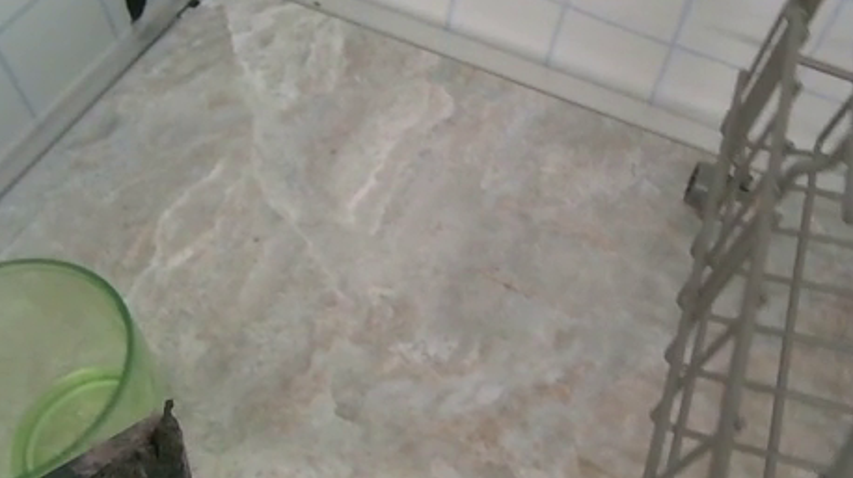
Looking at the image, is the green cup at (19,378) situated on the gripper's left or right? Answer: left
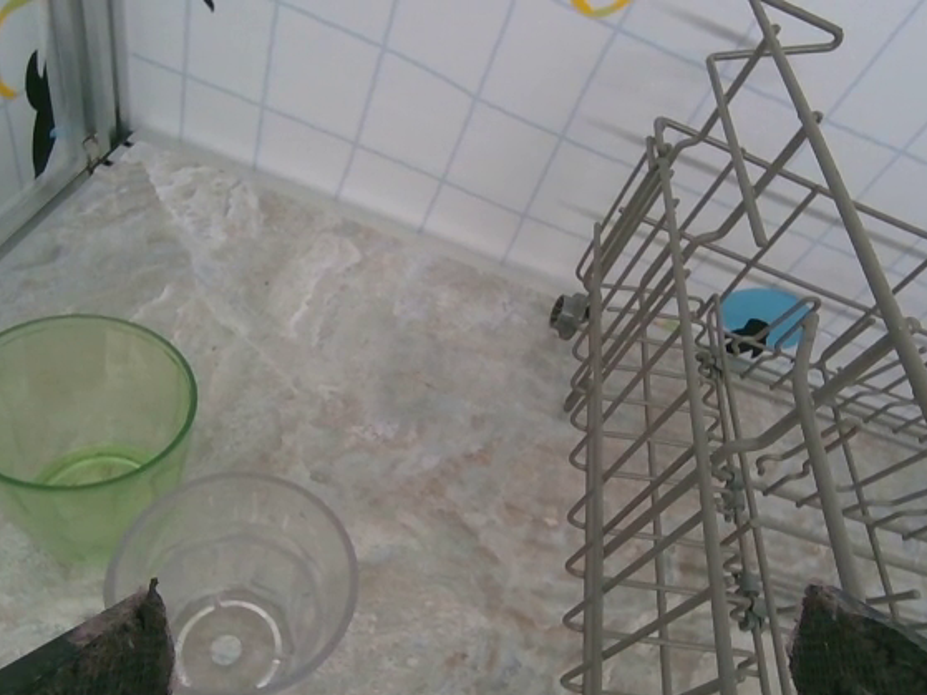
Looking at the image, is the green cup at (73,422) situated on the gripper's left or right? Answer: left
